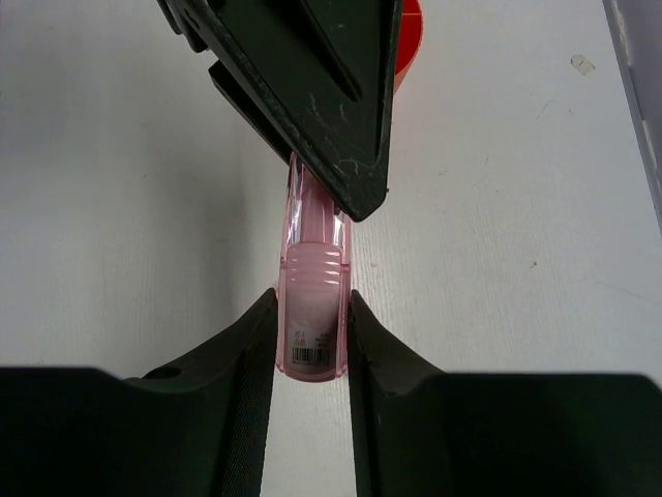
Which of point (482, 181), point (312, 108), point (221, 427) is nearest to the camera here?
point (221, 427)

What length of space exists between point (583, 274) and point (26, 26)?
0.64 meters

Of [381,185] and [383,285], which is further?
[383,285]

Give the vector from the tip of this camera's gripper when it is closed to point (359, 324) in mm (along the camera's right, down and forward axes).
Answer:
(14, 2, -39)

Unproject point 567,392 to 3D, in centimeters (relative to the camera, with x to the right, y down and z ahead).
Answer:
(1.9, 1.1, 3.3)

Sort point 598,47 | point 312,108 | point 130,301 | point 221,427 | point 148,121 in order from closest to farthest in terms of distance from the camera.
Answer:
point 221,427
point 312,108
point 130,301
point 148,121
point 598,47

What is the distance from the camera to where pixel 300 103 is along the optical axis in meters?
0.11

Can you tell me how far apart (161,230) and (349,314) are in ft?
1.03

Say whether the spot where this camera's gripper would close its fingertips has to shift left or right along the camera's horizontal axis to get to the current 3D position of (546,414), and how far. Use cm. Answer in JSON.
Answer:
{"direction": "right", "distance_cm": 2.3}

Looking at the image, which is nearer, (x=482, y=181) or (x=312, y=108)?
(x=312, y=108)

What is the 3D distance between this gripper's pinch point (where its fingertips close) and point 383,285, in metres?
0.27

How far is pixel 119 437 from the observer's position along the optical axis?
40 mm

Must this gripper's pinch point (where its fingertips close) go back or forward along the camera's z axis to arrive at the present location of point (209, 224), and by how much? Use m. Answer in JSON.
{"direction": "forward", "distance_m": 0.249}

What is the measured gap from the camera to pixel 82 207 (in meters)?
0.38

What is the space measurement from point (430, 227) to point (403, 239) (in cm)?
3.3

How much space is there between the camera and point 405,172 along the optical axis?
437 millimetres

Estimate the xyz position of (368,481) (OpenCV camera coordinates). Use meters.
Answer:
(0.007, 0.042, 0.075)

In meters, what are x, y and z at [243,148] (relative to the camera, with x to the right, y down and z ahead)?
(-0.090, -0.109, 0.416)

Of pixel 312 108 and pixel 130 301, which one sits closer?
pixel 312 108

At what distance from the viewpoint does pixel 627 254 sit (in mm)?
455

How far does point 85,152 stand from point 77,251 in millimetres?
98

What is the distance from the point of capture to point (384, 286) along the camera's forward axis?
411 millimetres

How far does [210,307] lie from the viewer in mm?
384

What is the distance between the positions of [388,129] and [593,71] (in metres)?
0.52

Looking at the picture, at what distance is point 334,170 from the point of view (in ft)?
0.39

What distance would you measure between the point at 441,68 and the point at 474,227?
0.19 m

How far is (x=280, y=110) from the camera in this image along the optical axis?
111mm
